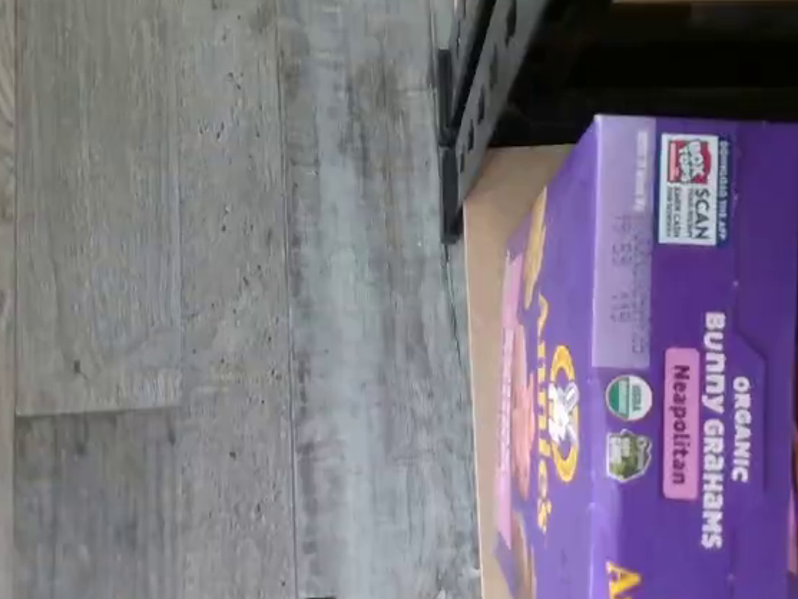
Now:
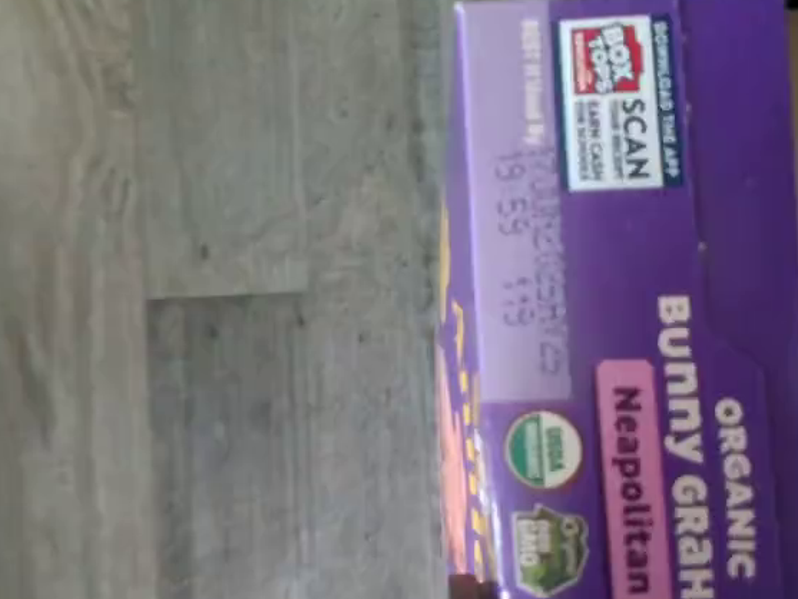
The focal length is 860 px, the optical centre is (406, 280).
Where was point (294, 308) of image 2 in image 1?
[165, 424]
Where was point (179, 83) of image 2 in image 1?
[60, 199]
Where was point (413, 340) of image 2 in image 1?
[286, 455]
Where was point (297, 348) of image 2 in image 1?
[167, 465]
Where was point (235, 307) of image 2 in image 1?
[105, 422]
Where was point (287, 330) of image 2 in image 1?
[157, 445]
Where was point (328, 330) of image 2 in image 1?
[200, 445]
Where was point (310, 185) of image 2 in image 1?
[186, 299]
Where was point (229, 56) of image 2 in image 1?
[111, 173]
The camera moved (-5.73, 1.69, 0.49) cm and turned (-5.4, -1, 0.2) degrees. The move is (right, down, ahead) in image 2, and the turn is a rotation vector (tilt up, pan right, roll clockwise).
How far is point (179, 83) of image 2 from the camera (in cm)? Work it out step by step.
In image 1: (60, 199)
Lens distortion: small
Corrected for the turn = (60, 199) rotated by (5.4, 1, -0.2) degrees = (72, 118)
Parallax in x = 72 - 179 = -107 px
Pixels from centre = 72 - 406 = -334 px
Depth = (focal length · move right - pixels from centre · move ahead) / parallax = (860 · (-5.73) - (-334) · 0.49) / (-107) = (-4927.8 - (-163.66)) / (-107) = -4764.14 / (-107) = 44.5 cm
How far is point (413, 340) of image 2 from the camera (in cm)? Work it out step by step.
In image 1: (286, 455)
Lens distortion: small
Corrected for the turn = (286, 455) rotated by (5.4, 1, -0.2) degrees = (303, 372)
Parallax in x = 303 - 413 = -110 px
Pixels from centre = 303 - 406 = -103 px
Depth = (focal length · move right - pixels from centre · move ahead) / parallax = (860 · (-5.73) - (-103) · 0.49) / (-110) = (-4927.8 - (-50.47)) / (-110) = -4877.33 / (-110) = 44.3 cm
